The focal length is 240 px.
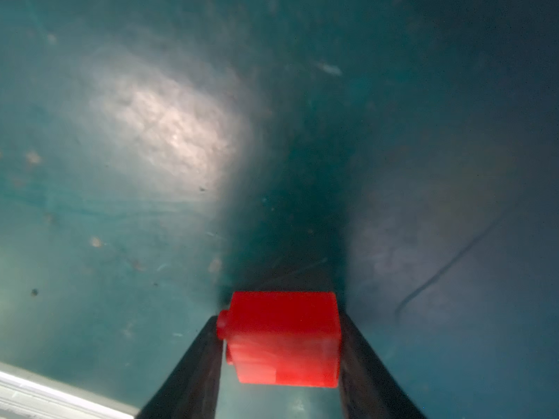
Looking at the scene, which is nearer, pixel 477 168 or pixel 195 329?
pixel 477 168

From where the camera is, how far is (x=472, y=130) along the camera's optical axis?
0.061m

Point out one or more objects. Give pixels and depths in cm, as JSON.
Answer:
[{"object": "small red lego", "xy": [282, 337], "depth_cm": 7.9}]

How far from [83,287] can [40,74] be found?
0.253 ft

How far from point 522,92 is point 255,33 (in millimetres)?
63

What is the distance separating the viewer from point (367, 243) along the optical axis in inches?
3.13

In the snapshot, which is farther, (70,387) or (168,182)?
(70,387)

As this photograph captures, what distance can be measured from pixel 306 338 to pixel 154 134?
75mm

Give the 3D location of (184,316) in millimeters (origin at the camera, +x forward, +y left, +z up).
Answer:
(103, 42, -44)

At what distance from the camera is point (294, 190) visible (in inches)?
2.78

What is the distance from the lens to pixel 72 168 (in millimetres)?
69

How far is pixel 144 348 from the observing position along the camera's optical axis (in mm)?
117

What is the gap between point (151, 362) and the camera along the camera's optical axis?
0.123 metres

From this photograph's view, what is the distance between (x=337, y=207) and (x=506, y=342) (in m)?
0.096

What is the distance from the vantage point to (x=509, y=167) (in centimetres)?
6.5

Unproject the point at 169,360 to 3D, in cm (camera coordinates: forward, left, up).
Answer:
(12.1, 5.7, -7.2)

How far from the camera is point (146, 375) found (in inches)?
5.17

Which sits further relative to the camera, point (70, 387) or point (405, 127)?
point (70, 387)
